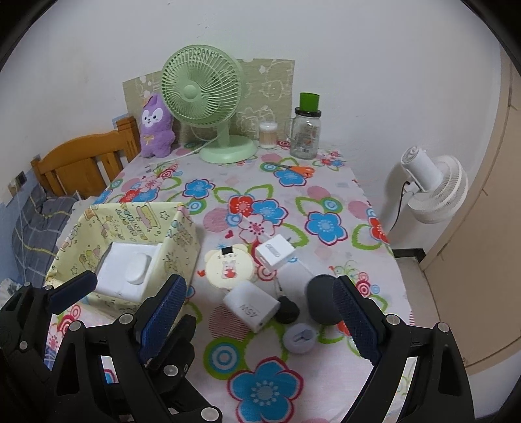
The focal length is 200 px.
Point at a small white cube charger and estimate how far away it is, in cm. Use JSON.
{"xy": [275, 254], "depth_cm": 28.3}
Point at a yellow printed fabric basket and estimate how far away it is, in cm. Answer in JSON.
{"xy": [182, 238], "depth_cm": 24.3}
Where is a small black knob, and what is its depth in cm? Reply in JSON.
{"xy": [287, 312], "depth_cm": 23.9}
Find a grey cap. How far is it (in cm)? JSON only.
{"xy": [300, 338], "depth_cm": 21.1}
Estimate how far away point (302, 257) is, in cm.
30.7
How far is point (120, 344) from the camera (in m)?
0.051
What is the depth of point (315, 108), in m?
0.442
